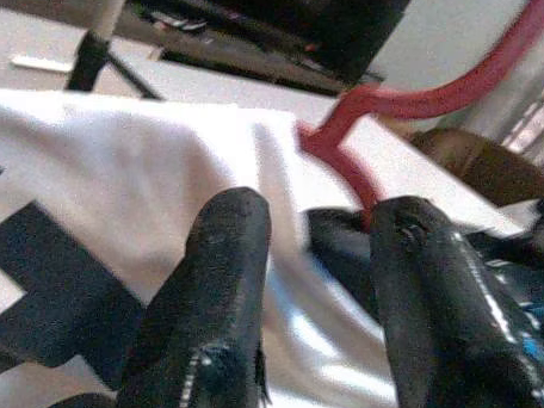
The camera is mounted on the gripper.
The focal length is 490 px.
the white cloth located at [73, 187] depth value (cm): 12
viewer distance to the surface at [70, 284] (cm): 12
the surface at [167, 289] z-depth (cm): 7
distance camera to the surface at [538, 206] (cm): 19
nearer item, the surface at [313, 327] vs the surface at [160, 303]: surface at [160, 303]
